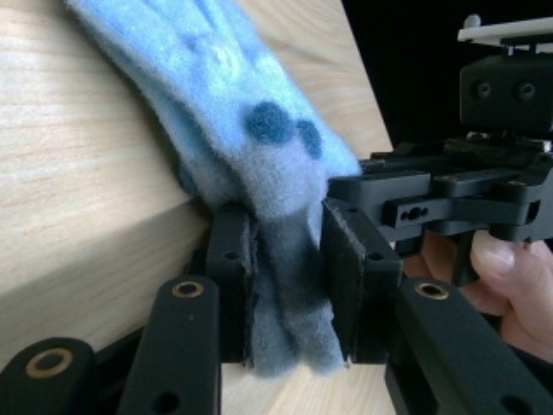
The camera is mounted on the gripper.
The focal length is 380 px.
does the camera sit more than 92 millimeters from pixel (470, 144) Yes.
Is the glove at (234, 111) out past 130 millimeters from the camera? No.
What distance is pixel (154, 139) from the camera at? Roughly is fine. Roughly 100 millimeters.
